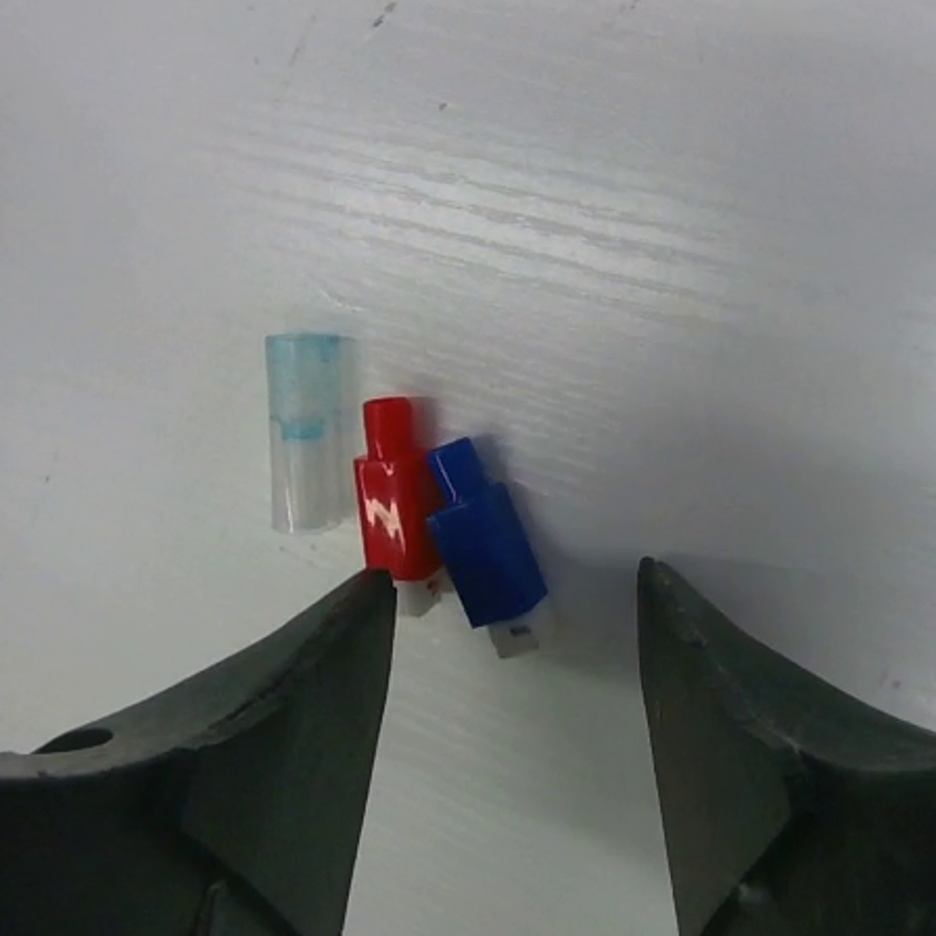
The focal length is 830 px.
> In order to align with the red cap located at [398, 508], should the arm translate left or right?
Going by the photo, left.
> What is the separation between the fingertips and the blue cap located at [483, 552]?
About 8 mm straight-line.
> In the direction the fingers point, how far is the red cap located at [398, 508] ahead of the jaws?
About 12 mm.
